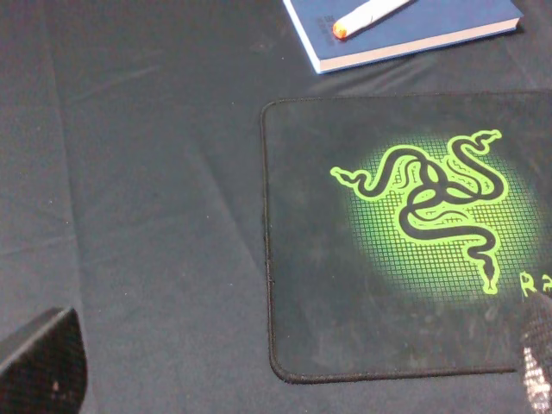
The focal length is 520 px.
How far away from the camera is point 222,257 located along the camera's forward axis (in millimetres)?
382

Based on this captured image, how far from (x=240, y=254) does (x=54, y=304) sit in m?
0.131

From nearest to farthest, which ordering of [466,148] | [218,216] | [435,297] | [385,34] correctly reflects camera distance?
1. [435,297]
2. [218,216]
3. [466,148]
4. [385,34]

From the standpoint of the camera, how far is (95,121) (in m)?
0.449

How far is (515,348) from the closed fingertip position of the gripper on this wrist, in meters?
0.048

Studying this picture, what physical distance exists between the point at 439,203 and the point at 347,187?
0.072 meters

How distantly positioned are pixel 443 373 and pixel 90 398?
0.293 metres

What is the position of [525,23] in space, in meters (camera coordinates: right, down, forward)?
(0.245, -0.187, 0.529)

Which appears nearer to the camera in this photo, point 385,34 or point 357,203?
point 357,203

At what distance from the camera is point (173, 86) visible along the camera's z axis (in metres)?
0.472

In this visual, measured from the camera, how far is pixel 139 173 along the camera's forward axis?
1.380ft

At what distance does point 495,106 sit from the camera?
0.465m

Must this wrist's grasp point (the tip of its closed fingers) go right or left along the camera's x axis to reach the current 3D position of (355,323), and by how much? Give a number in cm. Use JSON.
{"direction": "right", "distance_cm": 4.7}

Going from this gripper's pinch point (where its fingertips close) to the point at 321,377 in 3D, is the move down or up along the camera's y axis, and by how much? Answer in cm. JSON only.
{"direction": "down", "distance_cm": 7.7}

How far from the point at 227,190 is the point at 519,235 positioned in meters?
0.225

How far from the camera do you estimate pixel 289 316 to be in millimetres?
358

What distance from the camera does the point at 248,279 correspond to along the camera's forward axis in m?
0.373

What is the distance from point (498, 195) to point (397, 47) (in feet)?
0.554

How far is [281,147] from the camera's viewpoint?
43.5 centimetres

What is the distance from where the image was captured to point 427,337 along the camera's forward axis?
35.3cm

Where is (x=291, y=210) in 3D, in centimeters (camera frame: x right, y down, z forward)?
(0.8, 0.0, 40.3)

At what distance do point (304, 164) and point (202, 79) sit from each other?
13.2cm

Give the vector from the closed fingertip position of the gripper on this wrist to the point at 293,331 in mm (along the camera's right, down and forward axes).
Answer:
(5, 52, 229)

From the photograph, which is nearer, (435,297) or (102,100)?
(435,297)

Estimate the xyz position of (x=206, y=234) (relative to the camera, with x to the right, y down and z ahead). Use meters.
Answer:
(-0.056, 0.018, 0.392)

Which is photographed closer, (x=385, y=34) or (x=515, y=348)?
(x=515, y=348)

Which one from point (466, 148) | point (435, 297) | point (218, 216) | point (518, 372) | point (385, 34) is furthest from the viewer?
point (385, 34)
